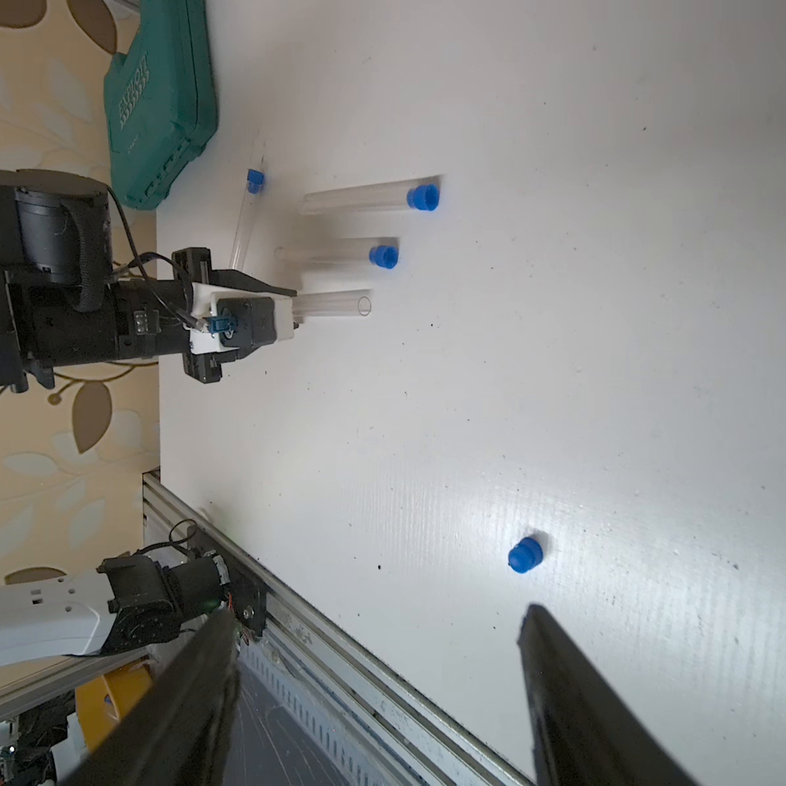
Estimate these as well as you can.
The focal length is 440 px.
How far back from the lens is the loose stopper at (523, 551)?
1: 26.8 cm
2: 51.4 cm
1
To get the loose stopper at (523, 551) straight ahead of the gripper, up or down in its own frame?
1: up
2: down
2
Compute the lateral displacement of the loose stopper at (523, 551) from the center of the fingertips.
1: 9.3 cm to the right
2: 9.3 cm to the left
1
